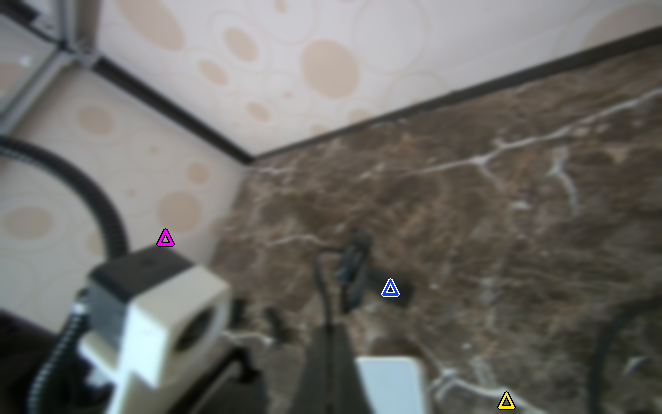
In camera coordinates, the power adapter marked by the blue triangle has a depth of 27.0 cm.
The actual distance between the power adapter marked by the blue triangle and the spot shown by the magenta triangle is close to 59.9 cm.
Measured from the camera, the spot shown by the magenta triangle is 60.3 cm away.
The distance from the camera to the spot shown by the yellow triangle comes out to 18.9 cm.
